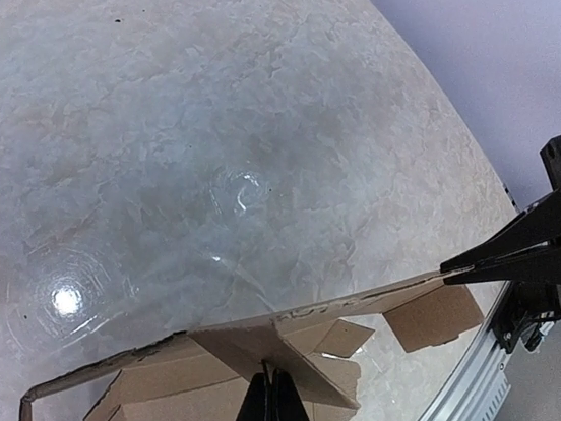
Measured from the camera, the surface at (117,14) is 34.9 cm away.
Of the surface at (314,74) and the surface at (386,326), the one farther from the camera is the surface at (314,74).
Comparing how far the surface at (446,317) and the surface at (505,406) are from the camera, the farther is the surface at (505,406).
